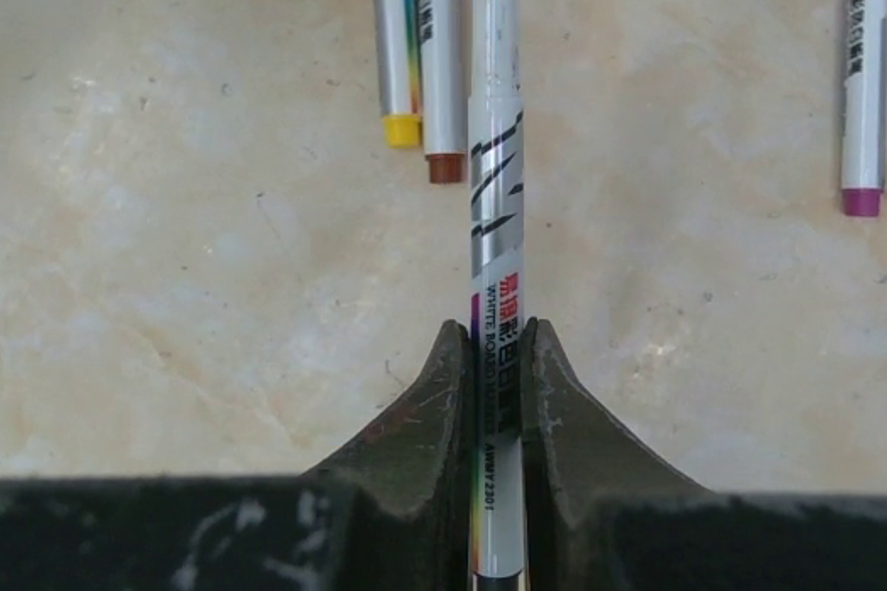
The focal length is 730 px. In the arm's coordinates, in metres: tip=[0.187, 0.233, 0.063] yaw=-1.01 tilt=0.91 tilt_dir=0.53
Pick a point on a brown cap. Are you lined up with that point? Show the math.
Brown cap: at (443, 162)
Where the gripper would land, going straight down: (501, 316)
Error right in the image ≈ -0.016 m
Error up in the image ≈ 0.041 m
Image right, in the arm's axes = (cos(yaw), sin(yaw)) = (cos(-1.01), sin(-1.01)) = (0.532, -0.847)
Image up, in the arm's axes = (-sin(yaw), cos(yaw)) = (0.847, 0.532)
Move = error right × image right + error up × image up = -0.016 × (0.532, -0.847) + 0.041 × (0.847, 0.532) = (0.026, 0.035) m
New position = tip + move = (0.187, 0.233) + (0.026, 0.035) = (0.213, 0.268) m
Length of the move = √(0.026² + 0.035²) = 0.044 m
Lined up (within 0.02 m)? 0.044 ≥ 0.02, so no
